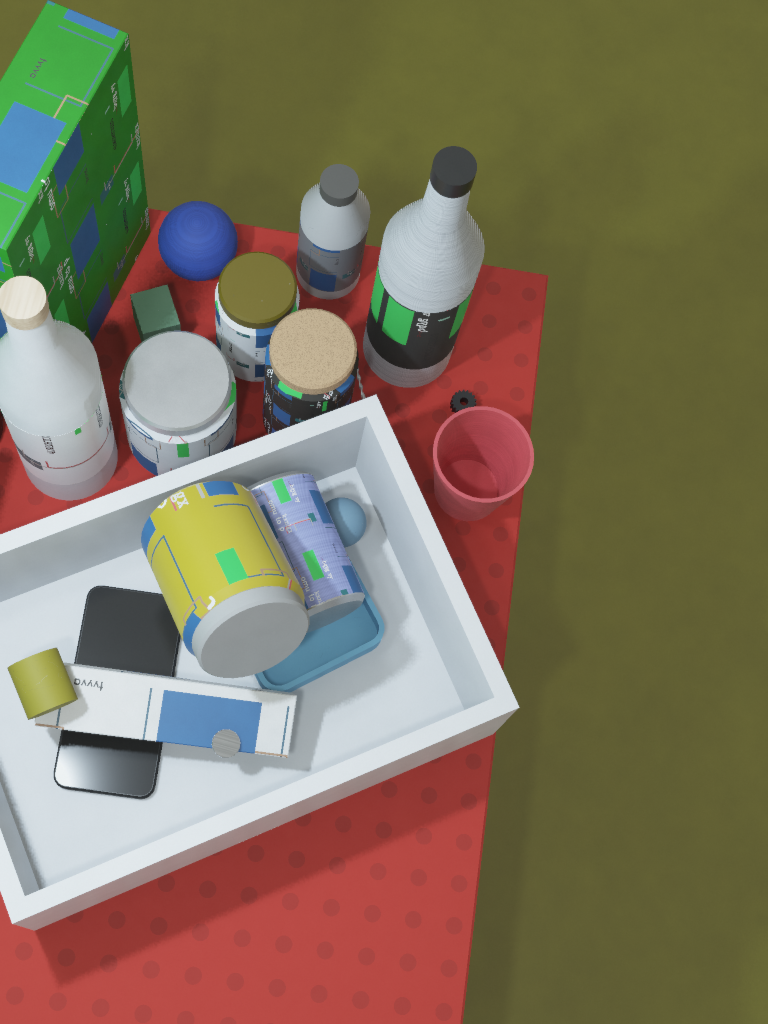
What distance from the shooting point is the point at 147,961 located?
114.0 centimetres

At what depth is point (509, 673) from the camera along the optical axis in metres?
1.90

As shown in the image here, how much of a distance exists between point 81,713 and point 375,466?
292mm

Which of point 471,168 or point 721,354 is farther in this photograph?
point 721,354

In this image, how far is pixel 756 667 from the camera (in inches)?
76.18

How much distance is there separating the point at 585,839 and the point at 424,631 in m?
0.72

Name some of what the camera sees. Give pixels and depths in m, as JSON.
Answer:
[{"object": "box", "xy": [174, 710], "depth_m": 1.135}, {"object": "ball", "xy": [197, 240], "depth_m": 1.250}]

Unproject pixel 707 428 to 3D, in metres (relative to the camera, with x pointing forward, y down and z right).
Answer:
(2.028, -0.111, 0.429)

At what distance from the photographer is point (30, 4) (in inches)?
83.68

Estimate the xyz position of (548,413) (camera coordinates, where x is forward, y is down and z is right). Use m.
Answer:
(2.013, -0.130, 0.217)

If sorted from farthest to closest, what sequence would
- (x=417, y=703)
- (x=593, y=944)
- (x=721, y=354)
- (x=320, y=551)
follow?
(x=721, y=354), (x=593, y=944), (x=417, y=703), (x=320, y=551)

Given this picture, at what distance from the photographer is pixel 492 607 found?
124.6 cm

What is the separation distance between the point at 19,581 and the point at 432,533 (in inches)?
12.68

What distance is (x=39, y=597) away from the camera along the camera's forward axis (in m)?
1.21

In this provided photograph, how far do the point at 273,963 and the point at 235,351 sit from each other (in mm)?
477

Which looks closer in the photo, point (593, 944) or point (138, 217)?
point (138, 217)

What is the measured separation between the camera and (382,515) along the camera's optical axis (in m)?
1.24

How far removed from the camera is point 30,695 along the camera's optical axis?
108.1cm
